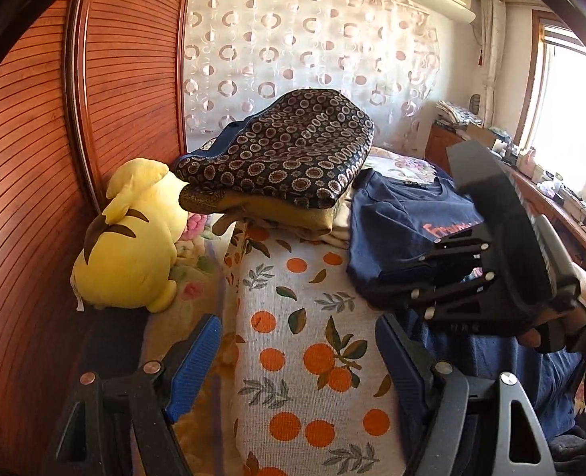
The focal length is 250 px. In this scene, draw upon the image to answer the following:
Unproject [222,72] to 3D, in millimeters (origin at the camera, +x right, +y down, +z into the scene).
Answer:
(-552, -1304, 1572)

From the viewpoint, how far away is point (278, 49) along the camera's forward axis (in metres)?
1.499

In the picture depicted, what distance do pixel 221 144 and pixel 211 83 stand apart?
70.82 inches

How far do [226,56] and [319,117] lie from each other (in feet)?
5.777

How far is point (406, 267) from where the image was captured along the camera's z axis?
19.2 cm

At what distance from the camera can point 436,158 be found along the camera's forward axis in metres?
1.916

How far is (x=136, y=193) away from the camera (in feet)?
1.404

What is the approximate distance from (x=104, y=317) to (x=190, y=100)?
186.6 centimetres

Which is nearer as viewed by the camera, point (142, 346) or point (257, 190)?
point (257, 190)

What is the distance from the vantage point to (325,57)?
156.3cm

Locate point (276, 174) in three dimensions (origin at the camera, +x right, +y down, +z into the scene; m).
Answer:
(-0.015, -0.057, 0.220)

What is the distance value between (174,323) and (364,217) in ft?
1.284

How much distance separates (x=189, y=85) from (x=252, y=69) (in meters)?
0.515

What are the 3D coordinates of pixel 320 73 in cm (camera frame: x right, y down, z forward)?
(21.0, -131.0, 165.0)

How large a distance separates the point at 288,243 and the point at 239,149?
0.138 metres

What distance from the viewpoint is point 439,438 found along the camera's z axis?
38 millimetres

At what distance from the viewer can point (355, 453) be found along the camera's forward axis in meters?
0.113

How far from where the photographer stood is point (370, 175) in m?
0.375

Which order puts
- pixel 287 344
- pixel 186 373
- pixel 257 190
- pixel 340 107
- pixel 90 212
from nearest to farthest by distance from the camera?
pixel 186 373, pixel 287 344, pixel 257 190, pixel 340 107, pixel 90 212

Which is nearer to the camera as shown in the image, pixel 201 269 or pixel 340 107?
pixel 340 107

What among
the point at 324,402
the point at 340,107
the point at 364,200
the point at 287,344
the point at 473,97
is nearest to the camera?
the point at 324,402

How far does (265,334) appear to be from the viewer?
0.602ft

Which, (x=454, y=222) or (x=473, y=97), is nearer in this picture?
(x=454, y=222)
